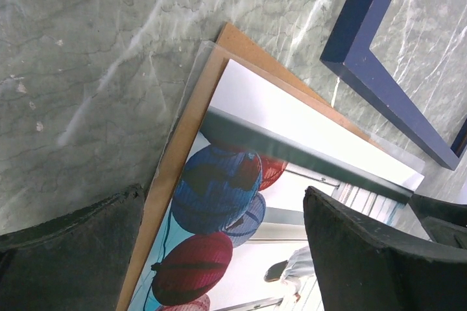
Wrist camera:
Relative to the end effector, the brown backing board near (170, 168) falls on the left.
